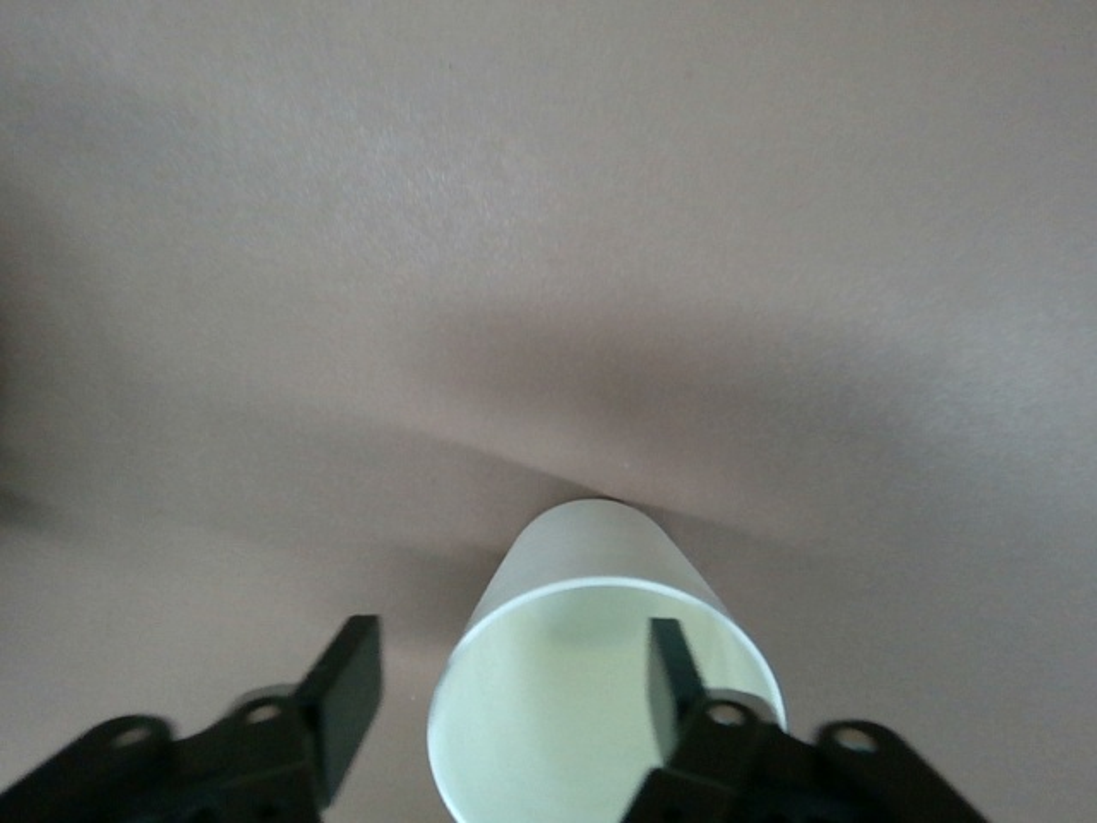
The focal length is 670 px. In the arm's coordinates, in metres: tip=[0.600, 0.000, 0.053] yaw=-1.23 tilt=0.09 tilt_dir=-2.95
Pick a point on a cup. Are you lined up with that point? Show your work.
Cup: pixel (539, 727)
Where the gripper would land: (525, 574)
Offset right in the picture ≈ 0.006 m
Offset up in the picture ≈ -0.026 m
Picture right, in the arm's axes = (cos(yaw), sin(yaw)) = (cos(-1.23), sin(-1.23)) = (0.334, -0.942)
Picture up, in the arm's axes = (-sin(yaw), cos(yaw)) = (0.942, 0.334)
Move = offset right × picture right + offset up × picture up = 0.006 × (0.334, -0.942) + (-0.026) × (0.942, 0.334) = (-0.022, -0.014) m
Goal = tip + move = (0.600, 0.000) + (-0.022, -0.014) = (0.578, -0.014) m
Length of the move = √((-0.022)² + (-0.014)²) = 0.026 m
Lined up (within 0.02 m)? 0.026 ≥ 0.02, so no
